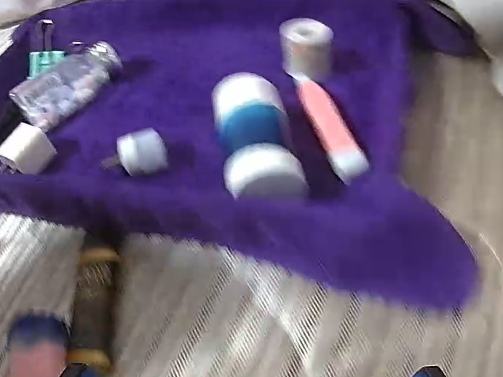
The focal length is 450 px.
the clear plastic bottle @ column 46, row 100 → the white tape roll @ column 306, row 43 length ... 18.2 cm
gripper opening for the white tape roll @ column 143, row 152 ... 2.8 cm
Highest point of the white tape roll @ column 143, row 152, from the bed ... 2.7 cm
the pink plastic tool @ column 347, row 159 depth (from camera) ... 22.2 cm
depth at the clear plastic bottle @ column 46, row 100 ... 27.9 cm
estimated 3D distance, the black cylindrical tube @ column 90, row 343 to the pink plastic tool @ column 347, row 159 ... 15.5 cm
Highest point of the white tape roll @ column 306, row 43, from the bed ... 3.5 cm
